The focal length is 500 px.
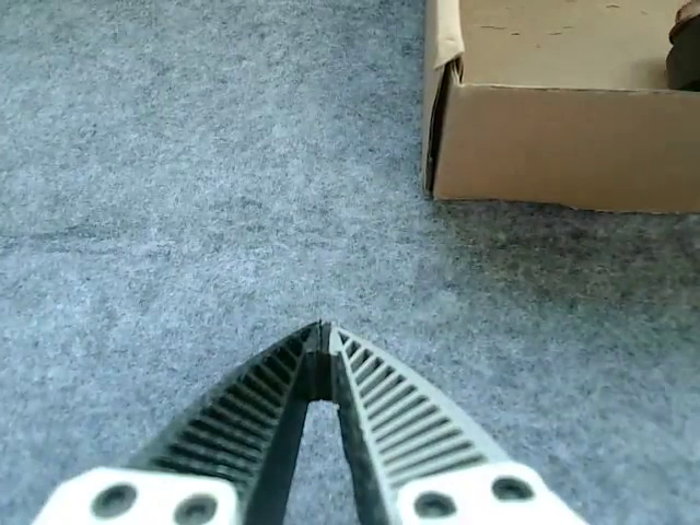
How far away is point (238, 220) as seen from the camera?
173 mm

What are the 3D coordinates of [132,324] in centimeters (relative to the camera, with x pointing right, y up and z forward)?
(-6.7, -2.2, 16.0)

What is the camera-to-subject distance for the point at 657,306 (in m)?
0.153

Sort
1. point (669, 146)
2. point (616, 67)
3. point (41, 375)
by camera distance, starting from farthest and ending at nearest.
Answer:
point (616, 67)
point (41, 375)
point (669, 146)

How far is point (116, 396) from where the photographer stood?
0.152m

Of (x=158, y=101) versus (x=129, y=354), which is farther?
(x=158, y=101)

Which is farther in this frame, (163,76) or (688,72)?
(163,76)

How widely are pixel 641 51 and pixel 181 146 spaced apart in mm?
175

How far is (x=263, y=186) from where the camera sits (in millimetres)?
177

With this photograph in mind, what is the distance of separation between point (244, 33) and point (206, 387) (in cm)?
14.4

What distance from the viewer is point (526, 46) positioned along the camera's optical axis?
19.0 cm

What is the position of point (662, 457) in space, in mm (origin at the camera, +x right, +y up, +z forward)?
(89, -56, 137)

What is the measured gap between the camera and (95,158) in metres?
0.187

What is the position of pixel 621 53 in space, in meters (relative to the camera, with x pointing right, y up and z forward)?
(0.104, 0.076, 0.185)

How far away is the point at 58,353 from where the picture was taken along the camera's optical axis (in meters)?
0.158

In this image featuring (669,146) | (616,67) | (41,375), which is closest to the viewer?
(669,146)

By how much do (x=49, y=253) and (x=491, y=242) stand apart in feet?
0.496

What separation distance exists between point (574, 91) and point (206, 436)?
0.110 m

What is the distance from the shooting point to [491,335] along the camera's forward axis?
0.500ft

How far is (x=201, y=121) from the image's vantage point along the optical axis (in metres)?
0.191

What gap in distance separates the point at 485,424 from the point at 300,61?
15.0 cm

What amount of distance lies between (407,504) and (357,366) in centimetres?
4.2
